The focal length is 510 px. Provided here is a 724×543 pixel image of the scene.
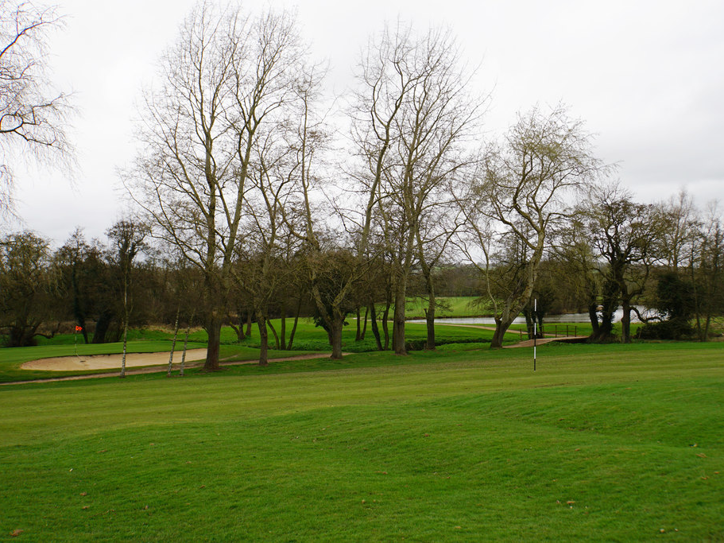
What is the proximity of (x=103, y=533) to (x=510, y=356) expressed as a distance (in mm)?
27045

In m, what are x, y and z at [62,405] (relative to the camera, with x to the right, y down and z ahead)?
(-9.69, 4.32, 16.65)

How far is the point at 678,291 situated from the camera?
41008mm

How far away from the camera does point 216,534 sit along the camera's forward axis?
6.17 metres

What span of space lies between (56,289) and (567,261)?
105 ft

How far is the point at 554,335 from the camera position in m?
57.5

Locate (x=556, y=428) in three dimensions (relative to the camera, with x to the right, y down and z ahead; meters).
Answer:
(3.74, 3.01, 9.71)

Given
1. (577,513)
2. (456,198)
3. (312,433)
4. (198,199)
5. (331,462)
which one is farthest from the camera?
(456,198)

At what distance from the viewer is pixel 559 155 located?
110 feet

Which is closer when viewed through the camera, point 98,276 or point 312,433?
point 312,433

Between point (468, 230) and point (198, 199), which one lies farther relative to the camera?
point (468, 230)

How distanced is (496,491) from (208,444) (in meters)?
5.53

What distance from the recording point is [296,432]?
10.8 meters

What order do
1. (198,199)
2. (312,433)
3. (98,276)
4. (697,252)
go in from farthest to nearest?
1. (98,276)
2. (697,252)
3. (198,199)
4. (312,433)

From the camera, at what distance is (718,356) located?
22.7 meters

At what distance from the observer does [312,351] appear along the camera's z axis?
136 ft

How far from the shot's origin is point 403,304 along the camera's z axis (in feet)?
114

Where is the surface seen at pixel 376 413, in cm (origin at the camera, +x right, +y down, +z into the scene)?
(34, 329, 1185)

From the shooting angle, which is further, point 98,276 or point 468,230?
point 98,276

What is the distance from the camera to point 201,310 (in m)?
25.9

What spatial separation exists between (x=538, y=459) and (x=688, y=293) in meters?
40.2

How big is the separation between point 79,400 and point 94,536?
1331cm

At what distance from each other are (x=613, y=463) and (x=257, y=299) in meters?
23.4
